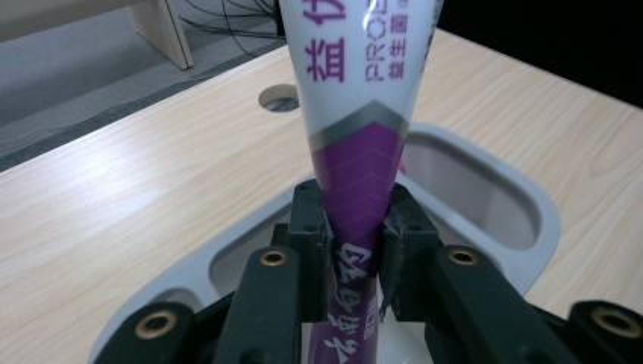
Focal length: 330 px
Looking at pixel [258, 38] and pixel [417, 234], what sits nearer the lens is pixel [417, 234].
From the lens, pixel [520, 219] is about 12.4cm away.
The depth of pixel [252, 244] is 11.4cm.
